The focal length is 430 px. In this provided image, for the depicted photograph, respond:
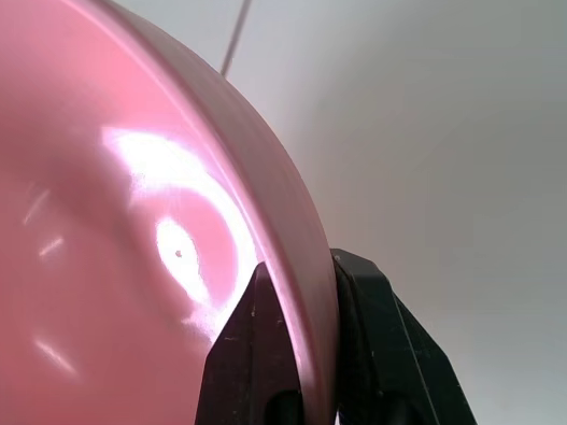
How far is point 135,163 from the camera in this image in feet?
0.43

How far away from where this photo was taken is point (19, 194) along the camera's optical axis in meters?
0.14

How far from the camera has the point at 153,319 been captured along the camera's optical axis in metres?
0.15

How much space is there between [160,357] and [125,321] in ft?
0.06

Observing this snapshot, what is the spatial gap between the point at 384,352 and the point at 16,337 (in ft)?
0.47

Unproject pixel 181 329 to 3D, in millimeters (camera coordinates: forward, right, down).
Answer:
(141, -35, 40)

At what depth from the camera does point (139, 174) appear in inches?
5.26

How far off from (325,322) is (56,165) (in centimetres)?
11.4

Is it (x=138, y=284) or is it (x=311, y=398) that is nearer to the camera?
(x=311, y=398)

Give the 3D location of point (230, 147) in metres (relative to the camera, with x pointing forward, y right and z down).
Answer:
(0.054, -0.007, -0.008)

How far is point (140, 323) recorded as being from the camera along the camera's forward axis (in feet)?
0.48

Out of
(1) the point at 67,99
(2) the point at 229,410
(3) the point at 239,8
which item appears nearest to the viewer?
(2) the point at 229,410

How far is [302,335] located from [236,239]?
7.0 cm

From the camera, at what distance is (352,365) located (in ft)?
0.22

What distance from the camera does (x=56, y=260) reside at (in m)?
0.15

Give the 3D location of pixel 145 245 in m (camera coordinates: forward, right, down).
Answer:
(0.140, -0.046, 0.011)

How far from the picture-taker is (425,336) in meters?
0.07

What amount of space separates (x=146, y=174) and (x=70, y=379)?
82 mm

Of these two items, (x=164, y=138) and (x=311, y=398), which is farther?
(x=164, y=138)

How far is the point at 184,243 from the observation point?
0.438 feet

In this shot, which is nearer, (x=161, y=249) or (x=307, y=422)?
(x=307, y=422)

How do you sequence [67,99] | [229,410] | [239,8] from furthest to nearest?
[239,8]
[67,99]
[229,410]

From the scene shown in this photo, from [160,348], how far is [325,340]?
0.323ft
